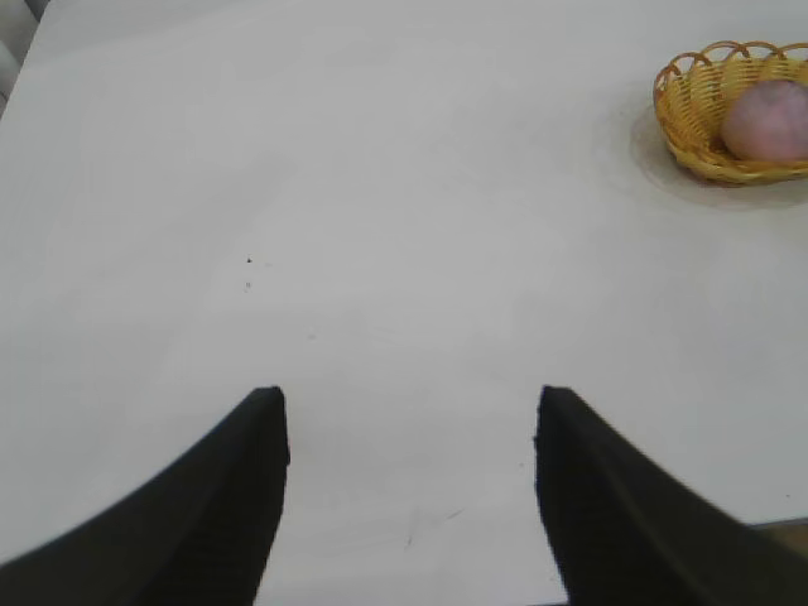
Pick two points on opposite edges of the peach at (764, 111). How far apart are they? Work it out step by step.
Physical span ~ 5.5 cm
Edge pixels: (764, 82), (764, 160)
Apparent span = 160 - 82 = 78 px
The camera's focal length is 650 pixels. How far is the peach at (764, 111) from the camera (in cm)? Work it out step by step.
Distance from the camera = focal length * physical span / apparent span = 650 * 5.5 / 78 = 45.8 cm
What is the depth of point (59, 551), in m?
0.07
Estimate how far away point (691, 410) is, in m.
0.37
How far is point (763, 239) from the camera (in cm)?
43.5
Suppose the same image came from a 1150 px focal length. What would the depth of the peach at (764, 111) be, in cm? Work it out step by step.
Distance from the camera = focal length * physical span / apparent span = 1150 * 5.5 / 78 = 81.1 cm
